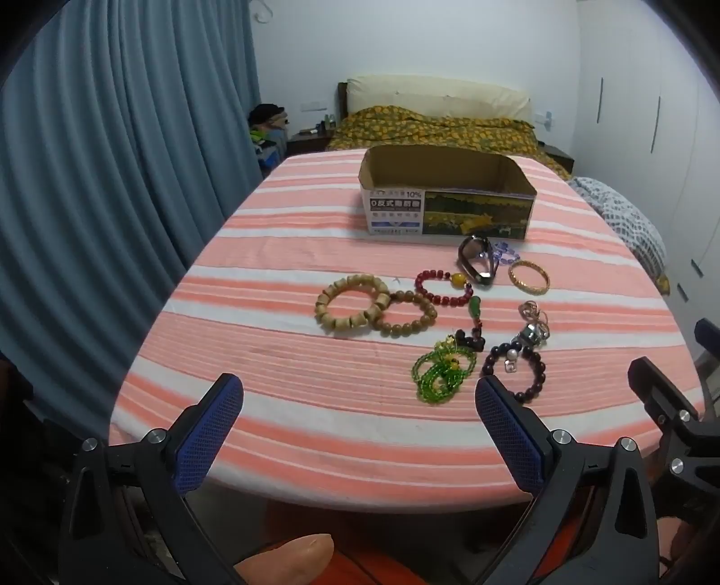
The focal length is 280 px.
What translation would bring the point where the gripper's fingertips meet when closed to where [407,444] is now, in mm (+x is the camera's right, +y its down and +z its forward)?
(40, 80, 67)

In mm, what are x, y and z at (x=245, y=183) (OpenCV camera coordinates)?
(-791, -815, 1719)

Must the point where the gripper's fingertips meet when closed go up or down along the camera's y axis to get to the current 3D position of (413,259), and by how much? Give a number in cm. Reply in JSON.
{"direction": "up", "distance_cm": 8.7}

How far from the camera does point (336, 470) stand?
7.34 inches

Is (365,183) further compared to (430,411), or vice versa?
(365,183)

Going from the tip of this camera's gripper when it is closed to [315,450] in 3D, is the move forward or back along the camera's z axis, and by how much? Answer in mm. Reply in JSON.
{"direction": "forward", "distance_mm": 68}

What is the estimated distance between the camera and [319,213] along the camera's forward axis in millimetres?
458

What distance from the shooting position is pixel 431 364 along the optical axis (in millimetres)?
248

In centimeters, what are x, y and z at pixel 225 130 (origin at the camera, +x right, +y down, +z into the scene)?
(-83.9, -107.4, 137.5)

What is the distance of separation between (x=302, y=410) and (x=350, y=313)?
0.117m

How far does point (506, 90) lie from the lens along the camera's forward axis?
1.552 metres

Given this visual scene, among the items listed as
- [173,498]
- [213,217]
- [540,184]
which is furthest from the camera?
[213,217]

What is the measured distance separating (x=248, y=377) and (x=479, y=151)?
0.528 m

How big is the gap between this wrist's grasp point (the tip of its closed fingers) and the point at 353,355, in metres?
0.134

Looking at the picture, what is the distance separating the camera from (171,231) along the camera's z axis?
1197mm

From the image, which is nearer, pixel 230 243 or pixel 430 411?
pixel 430 411

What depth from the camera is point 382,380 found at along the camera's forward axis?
24.1 cm

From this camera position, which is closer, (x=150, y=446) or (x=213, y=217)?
(x=150, y=446)

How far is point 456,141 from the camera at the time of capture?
5.465ft

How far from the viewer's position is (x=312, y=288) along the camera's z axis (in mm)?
330

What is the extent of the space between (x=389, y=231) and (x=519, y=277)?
0.194m

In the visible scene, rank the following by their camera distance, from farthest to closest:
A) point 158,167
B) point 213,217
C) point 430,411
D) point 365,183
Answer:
1. point 213,217
2. point 158,167
3. point 365,183
4. point 430,411

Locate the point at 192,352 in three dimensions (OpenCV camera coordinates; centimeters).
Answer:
(-18.9, 5.9, 27.3)

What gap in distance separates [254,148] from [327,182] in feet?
5.144

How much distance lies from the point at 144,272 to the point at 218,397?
135.3cm

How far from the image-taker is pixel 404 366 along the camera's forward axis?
24.9cm

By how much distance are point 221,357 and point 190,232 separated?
4.591 ft
